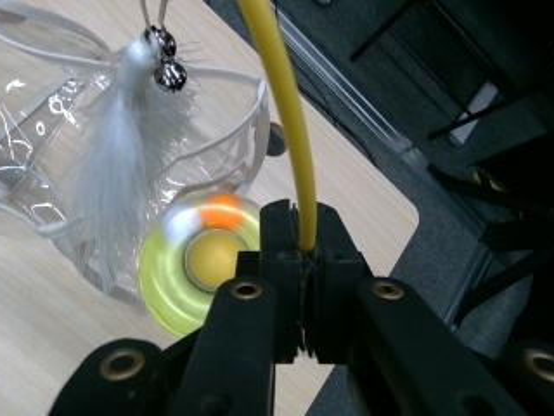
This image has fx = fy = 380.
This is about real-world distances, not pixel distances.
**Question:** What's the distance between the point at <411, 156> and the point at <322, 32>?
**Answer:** 565 mm

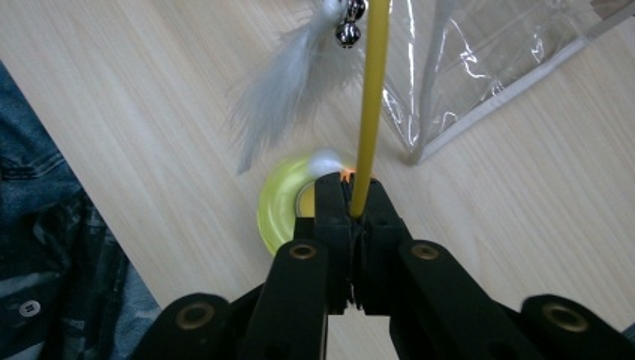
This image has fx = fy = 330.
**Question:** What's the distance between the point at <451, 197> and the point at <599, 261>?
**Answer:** 148 mm

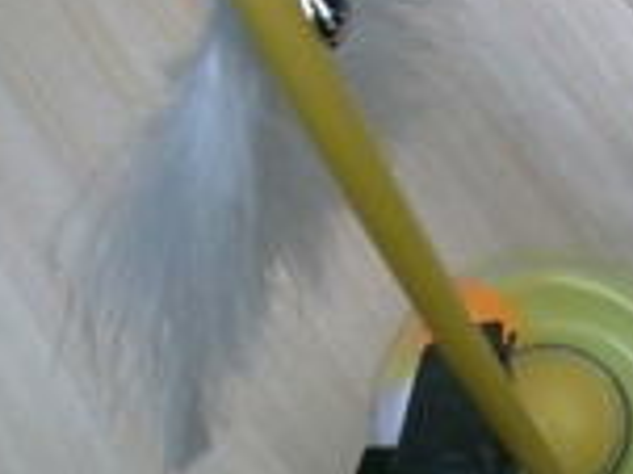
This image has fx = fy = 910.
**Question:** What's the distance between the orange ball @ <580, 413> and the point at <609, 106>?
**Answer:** 120 mm

